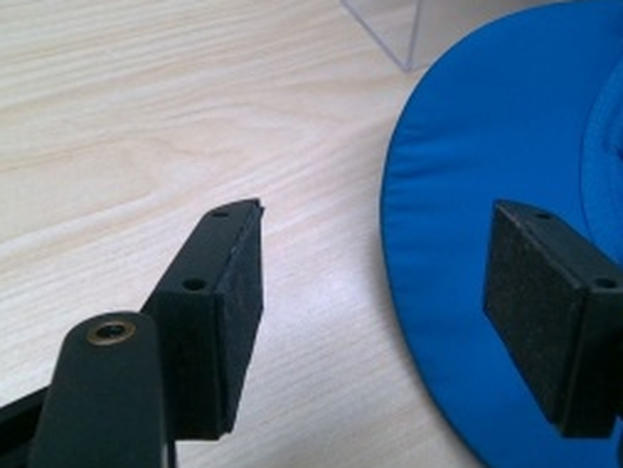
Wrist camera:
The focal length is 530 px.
### The surface at <40, 181> — depth? No need to be exact. Say it as you would aloud.
One hundred seventy-seven millimetres

### in the picture how much farther away the surface at <16, 193> is than the surface at <390, 254>
No need to be exact. Say it as you would aloud.
Twenty-five millimetres

### Need depth of the surface at <306, 13> from the camera. No need to be exact. Say it as you would aloud.
Two hundred thirty-five millimetres

### Tell me how far into the scene the surface at <476, 104> sits, measured from the camera. No need to be exact. Say it as you would aloud.
One hundred fifty-eight millimetres

### I'd like the distance from the camera to the surface at <471, 70>. No need to be exact. Say it as you would aloud.
One hundred fifty-seven millimetres

### distance from camera to the surface at <560, 286>? No need to be exact. Say it as you would aloud.
Seventy-nine millimetres

### Next, the distance between the surface at <476, 104> and the surface at <471, 70>. No need to be exact. Say it as you would aloud.
Ten millimetres

### How far would I have to move to get from the surface at <40, 181> to the surface at <560, 286> in a straight line? No need to be exact. Say it as you would aloud.
One hundred sixty-two millimetres

